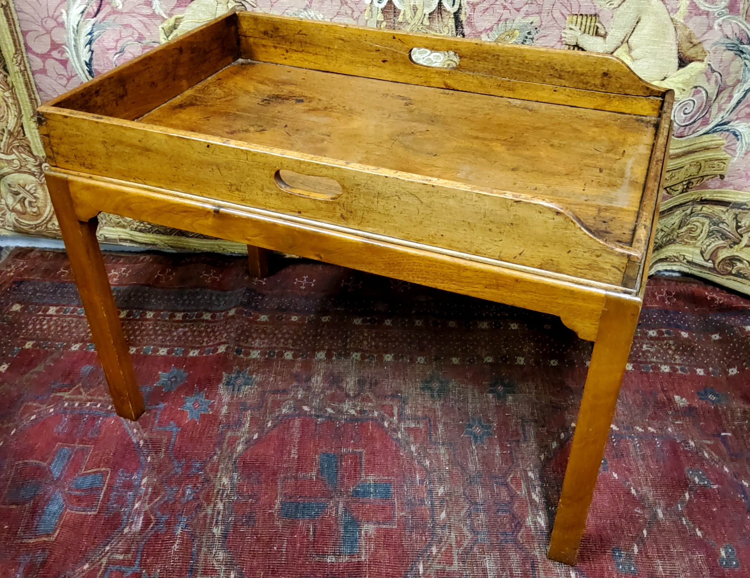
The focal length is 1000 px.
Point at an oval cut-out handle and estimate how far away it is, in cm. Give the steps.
Pixel: (308, 185)
Endpoints: (274, 177), (343, 192)
Size in pixels = √((343 - 274)² + (192 - 177)²) = 71 px
Actual size ≈ 8.5 cm
Distance = focal length × actual size / size in pixels = 1000 × 8.5 / 71 = 119.7 cm
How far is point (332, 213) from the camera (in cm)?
113.6
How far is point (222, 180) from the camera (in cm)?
116.4
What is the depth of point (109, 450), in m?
1.386
